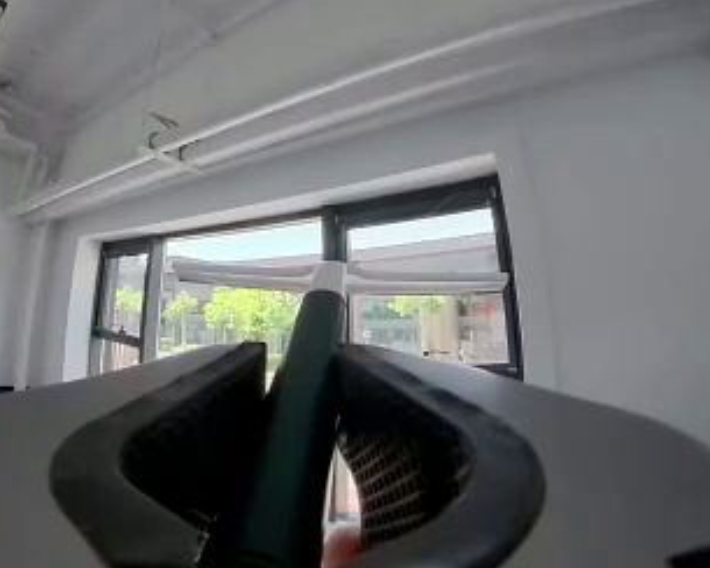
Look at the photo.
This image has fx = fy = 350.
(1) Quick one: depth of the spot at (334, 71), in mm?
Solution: Around 1131 mm.
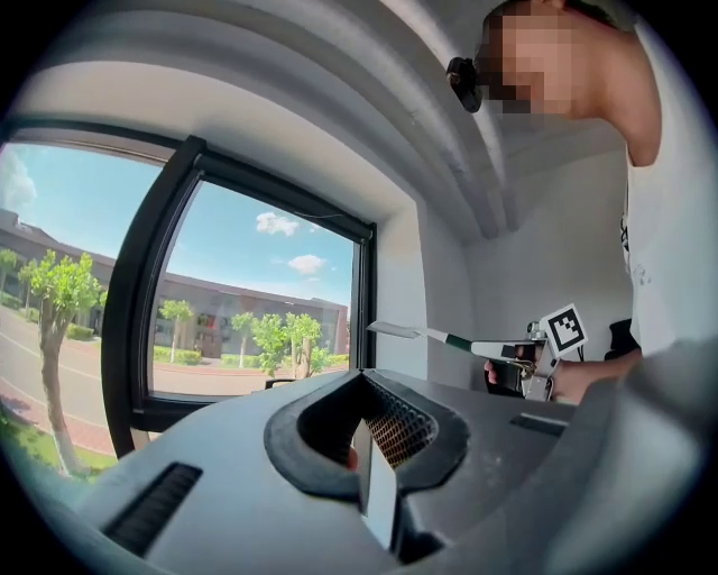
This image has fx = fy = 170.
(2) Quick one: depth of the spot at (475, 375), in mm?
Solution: Around 1119 mm.
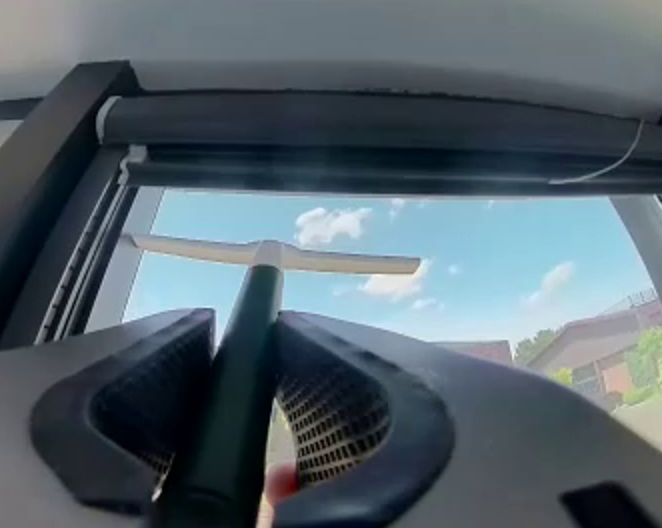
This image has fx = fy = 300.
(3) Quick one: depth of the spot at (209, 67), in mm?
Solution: Around 264 mm.
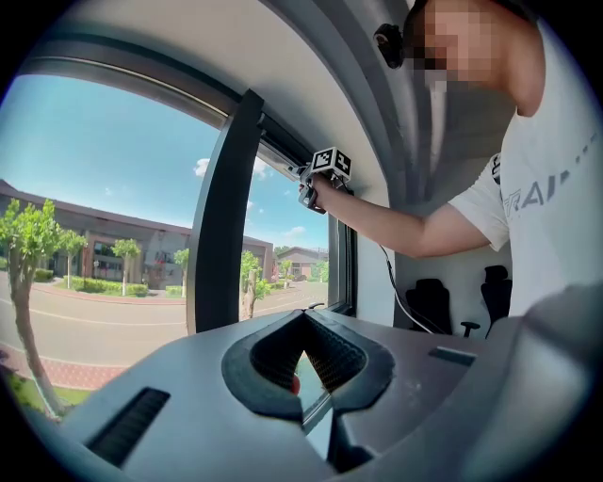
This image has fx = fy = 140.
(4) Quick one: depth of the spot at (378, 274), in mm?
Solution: Around 887 mm.
